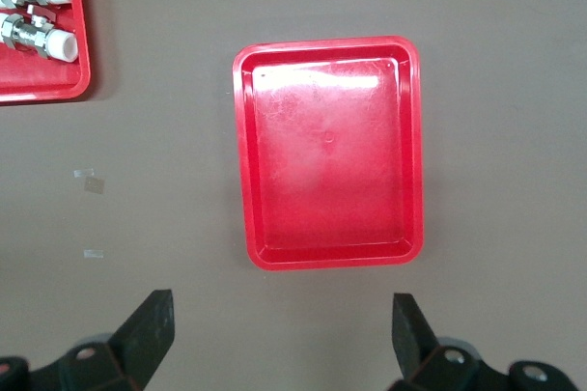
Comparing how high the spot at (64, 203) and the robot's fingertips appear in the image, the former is higher.
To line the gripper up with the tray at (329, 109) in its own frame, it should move 4.2 centimeters to the right and 9.5 centimeters up.
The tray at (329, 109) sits 42.0 centimeters from the gripper's fingertips.
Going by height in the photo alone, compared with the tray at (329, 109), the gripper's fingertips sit lower.
